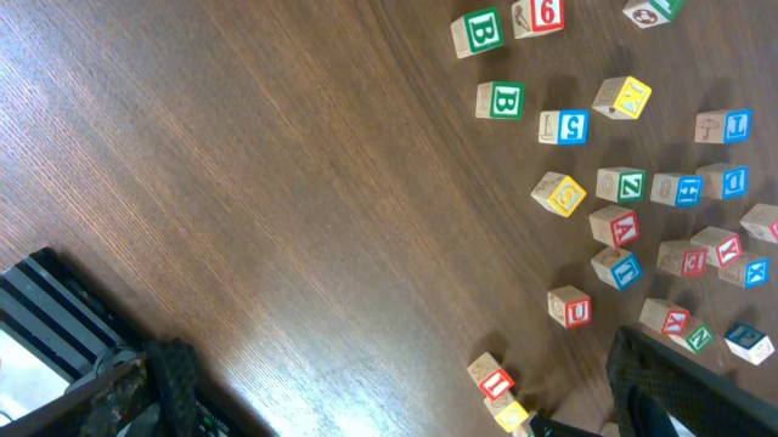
Operator: Turn this picture through a full turn: is the block located at (557, 193) then on the left or right of it?
A) right B) left
Robot: A) right
Operator: Sweeping upward from the bottom border of the picture, would the cube located at (625, 92) be reached before the block located at (557, 193)?
A) yes B) no
Robot: B) no
